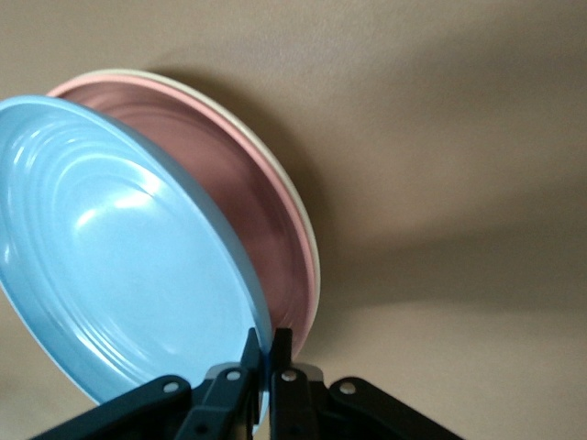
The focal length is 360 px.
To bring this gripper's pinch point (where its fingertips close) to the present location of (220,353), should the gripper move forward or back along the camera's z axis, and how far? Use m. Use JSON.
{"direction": "forward", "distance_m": 0.025}

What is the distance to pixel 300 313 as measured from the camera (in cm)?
19.6

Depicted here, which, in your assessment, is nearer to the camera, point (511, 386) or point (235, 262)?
point (235, 262)

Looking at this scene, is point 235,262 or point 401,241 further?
point 401,241

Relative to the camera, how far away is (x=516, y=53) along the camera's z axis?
0.134m

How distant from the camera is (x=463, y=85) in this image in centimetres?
14.4

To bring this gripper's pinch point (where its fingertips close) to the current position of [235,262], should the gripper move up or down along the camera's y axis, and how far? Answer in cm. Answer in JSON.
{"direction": "up", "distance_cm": 4.4}

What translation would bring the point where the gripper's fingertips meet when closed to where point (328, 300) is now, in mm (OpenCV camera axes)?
(31, -12, 52)

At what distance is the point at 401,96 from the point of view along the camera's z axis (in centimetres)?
15.4

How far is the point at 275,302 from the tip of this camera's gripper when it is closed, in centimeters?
4.0

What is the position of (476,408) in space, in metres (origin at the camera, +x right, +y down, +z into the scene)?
(0.109, 0.113, 0.213)

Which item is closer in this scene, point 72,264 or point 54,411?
point 72,264

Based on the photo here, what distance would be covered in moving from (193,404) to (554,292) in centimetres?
16.7

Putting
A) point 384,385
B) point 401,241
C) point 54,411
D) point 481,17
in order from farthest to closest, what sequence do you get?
point 54,411, point 384,385, point 401,241, point 481,17

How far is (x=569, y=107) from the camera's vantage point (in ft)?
0.444

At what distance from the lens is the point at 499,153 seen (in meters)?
0.150

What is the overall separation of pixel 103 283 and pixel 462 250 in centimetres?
19.5

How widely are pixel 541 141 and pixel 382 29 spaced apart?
80 millimetres

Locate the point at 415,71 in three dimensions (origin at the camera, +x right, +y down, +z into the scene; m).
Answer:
(0.050, -0.063, 0.148)

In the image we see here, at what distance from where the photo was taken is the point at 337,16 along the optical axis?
0.149 meters

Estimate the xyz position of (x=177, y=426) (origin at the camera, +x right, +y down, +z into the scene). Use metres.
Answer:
(-0.036, 0.062, 0.106)

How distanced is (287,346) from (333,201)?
0.079 m

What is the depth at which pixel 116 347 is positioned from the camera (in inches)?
8.70

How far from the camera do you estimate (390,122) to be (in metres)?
0.160

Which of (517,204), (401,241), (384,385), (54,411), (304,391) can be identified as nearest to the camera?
(304,391)

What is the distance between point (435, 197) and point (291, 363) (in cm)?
10.0

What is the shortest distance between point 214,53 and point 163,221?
0.086m
